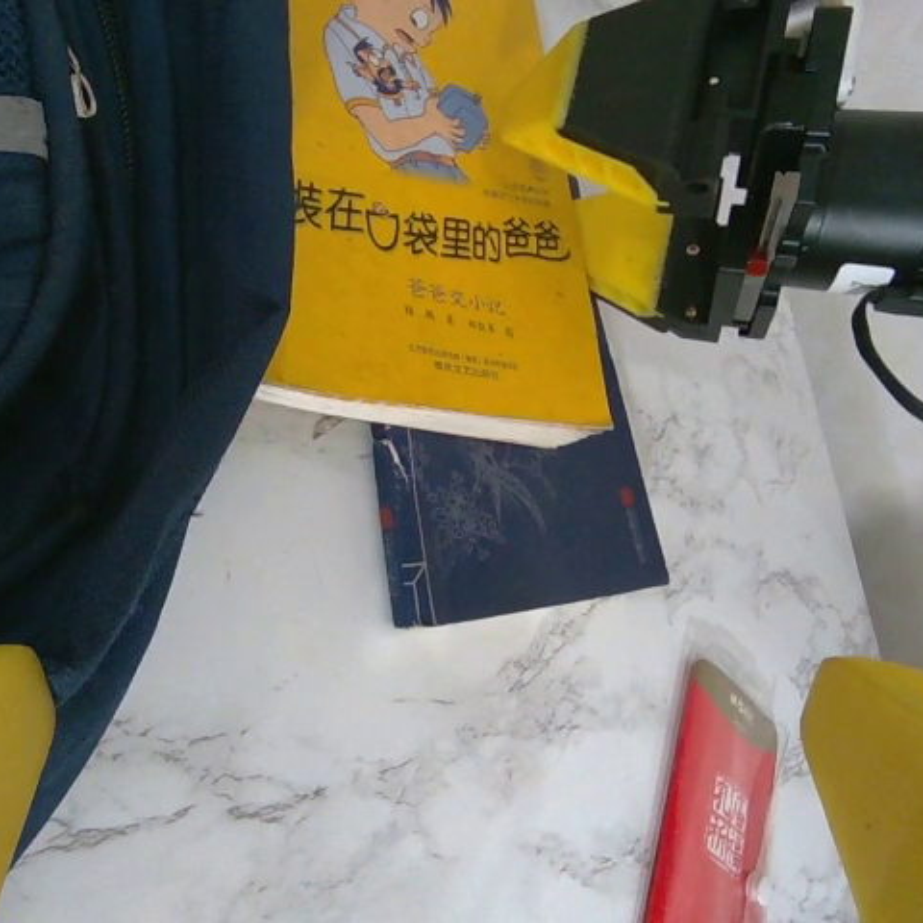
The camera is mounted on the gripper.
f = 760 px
**Wiping the photo from its left edge toward its right edge, which gets reached sooner, the red packet at pixel (714, 808) or the navy-blue booklet at pixel (518, 520)?**
the navy-blue booklet

**With x increasing to the right across the image, is the x-coordinate of the red packet at pixel (714, 808) greater than that of the navy-blue booklet at pixel (518, 520)?**
yes

**Viewing this photo on a small screen that starts at the top and scrolls down, which of the red packet at pixel (714, 808) or the yellow paperback at pixel (441, 250) comes into view first?**
the yellow paperback

